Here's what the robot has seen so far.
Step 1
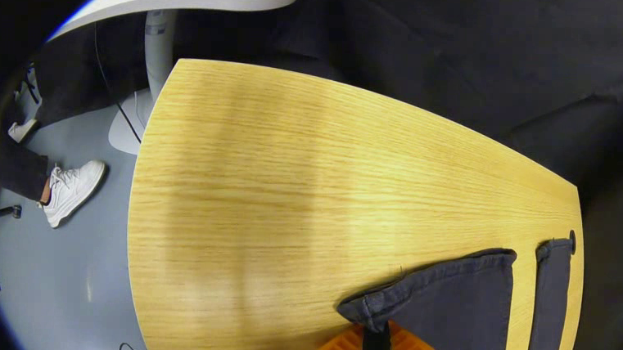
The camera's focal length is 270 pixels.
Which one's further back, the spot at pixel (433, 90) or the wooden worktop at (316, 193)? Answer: The spot at pixel (433, 90).
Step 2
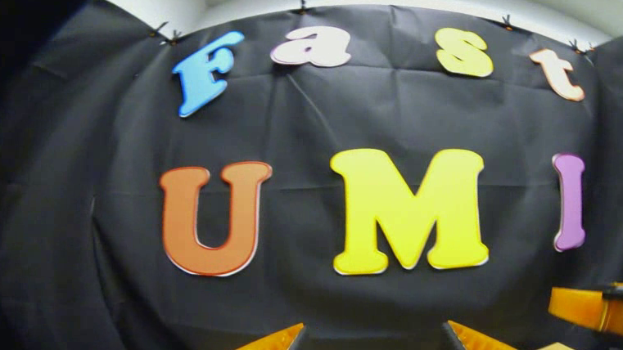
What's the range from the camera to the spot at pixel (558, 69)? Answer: 53 cm.
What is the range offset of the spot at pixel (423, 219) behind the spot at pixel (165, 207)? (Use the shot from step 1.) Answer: 5 cm.
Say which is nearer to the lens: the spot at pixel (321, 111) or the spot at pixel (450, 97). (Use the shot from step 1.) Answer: The spot at pixel (321, 111).
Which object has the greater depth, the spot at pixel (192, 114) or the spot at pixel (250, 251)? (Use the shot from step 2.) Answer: The spot at pixel (192, 114).
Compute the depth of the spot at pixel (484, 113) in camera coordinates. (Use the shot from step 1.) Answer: 62 cm.
